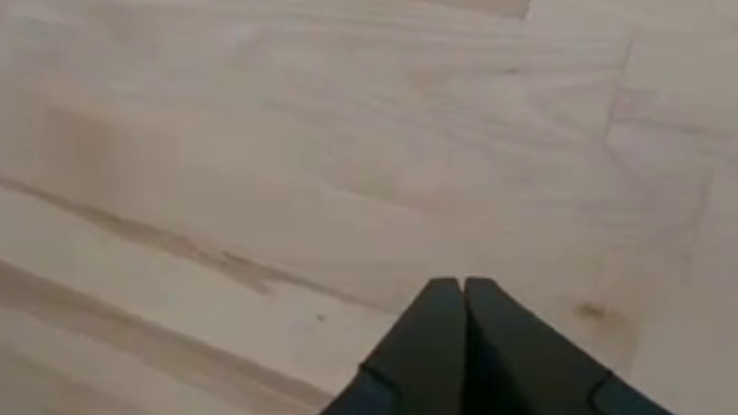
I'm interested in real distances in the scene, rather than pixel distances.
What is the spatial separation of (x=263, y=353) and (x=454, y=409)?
30.4 centimetres

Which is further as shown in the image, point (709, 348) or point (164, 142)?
point (164, 142)

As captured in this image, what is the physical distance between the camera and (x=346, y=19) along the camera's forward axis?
345mm

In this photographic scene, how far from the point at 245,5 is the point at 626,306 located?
23.1 cm

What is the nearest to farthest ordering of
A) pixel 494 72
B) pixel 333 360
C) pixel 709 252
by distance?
pixel 709 252 < pixel 494 72 < pixel 333 360

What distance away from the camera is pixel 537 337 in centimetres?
8.3

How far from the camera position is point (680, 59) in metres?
0.288

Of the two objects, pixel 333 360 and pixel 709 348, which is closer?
pixel 709 348

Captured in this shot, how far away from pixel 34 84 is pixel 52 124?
2.8cm

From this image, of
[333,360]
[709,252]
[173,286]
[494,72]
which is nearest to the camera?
[709,252]

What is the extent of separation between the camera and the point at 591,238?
0.989 ft

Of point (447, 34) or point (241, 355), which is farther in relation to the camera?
point (241, 355)

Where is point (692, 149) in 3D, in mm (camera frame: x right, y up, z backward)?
(130, 23, -286)

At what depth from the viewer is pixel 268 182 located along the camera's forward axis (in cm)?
36.0

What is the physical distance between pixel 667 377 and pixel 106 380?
28.3 centimetres

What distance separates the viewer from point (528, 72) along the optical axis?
311 mm

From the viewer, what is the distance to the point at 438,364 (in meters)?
0.076

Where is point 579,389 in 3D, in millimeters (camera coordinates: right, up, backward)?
(21, -18, -71)

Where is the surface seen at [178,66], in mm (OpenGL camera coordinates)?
(-100, 74, -382)

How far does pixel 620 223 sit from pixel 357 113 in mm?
129

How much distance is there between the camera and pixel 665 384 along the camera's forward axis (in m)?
0.290

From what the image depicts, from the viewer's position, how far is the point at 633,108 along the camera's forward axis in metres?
0.295

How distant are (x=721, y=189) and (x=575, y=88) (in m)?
0.071
